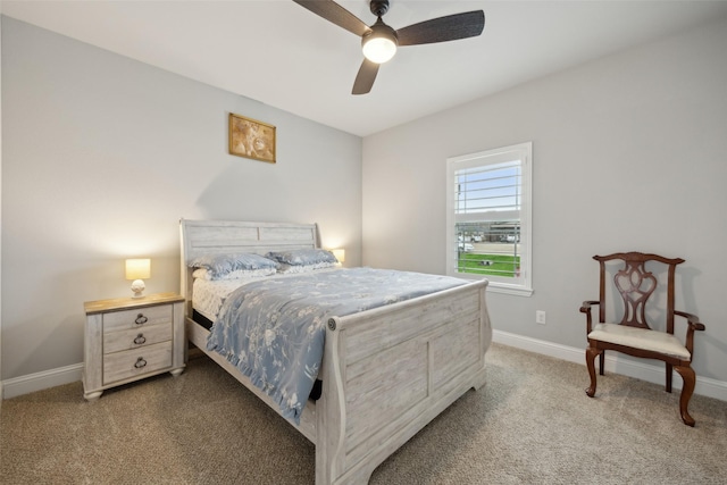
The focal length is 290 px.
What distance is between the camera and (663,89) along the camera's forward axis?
7.79 ft

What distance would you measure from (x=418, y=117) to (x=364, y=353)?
347 centimetres

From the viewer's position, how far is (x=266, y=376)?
1.58m

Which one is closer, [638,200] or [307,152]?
[638,200]

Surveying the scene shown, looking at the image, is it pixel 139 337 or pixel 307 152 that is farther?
pixel 307 152

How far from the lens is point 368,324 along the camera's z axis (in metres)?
1.42

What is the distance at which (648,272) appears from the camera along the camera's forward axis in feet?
7.95

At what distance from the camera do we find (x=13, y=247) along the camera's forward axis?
2213 mm

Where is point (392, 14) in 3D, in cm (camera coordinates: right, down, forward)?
(21, -167, 215)

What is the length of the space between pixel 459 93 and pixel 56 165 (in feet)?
12.5

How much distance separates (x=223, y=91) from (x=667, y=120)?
13.6ft

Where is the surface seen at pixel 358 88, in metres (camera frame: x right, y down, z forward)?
(-0.04, -1.31, 2.49)

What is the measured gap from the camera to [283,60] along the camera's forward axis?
8.85ft

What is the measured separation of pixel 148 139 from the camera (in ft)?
9.14

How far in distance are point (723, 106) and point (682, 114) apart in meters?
0.20

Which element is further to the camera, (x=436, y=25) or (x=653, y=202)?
(x=653, y=202)

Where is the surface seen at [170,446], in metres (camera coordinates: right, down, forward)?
(-1.10, 1.17, 1.68)

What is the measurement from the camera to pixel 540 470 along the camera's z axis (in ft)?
4.99

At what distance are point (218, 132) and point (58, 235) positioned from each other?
1677mm

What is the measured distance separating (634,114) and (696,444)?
7.92 feet

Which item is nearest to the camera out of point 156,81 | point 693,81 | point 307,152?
point 693,81

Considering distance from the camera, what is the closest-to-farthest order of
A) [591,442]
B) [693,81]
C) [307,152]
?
1. [591,442]
2. [693,81]
3. [307,152]

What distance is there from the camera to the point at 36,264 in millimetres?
2305
